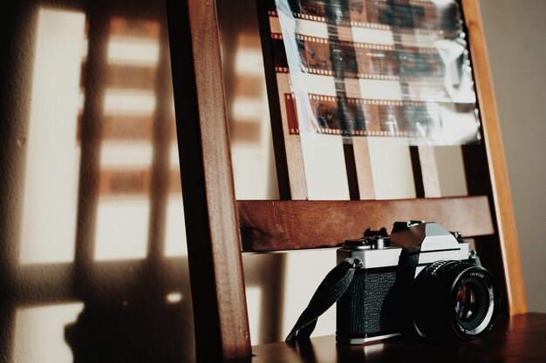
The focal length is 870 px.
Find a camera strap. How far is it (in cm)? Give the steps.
Pixel: (324, 298)
Edge pixels: (291, 340), (355, 258)
Size in the image = √((355 − 291)² + (340 − 258)²) = 104 px
Real size ≈ 9.0 cm
Distance from the camera = focal length × real size ÷ size in the image = 870 × 9.0 ÷ 104 = 75.3 cm
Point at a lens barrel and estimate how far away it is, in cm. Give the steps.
Pixel: (453, 300)
Edge pixels: (411, 303), (497, 298)
Size in the image = √((497 − 411)² + (303 − 298)²) = 86 px
Real size ≈ 7.7 cm
Distance from the camera = focal length × real size ÷ size in the image = 870 × 7.7 ÷ 86 = 77.9 cm
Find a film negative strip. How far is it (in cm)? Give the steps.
Pixel: (371, 116)
Edge pixels: (288, 114), (473, 110)
Size in the image = √((473 − 288)² + (114 − 110)²) = 185 px
Real size ≈ 19.6 cm
Distance from the camera = focal length × real size ÷ size in the image = 870 × 19.6 ÷ 185 = 92.2 cm
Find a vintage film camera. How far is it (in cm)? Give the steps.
Pixel: (414, 287)
Edge pixels: (350, 285), (494, 289)
Size in the image = √((494 − 350)² + (289 − 285)²) = 144 px
Real size ≈ 13.0 cm
Distance from the camera = focal length × real size ÷ size in the image = 870 × 13.0 ÷ 144 = 78.5 cm
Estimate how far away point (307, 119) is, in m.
0.868
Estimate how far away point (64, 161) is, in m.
0.885
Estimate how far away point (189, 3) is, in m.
0.779
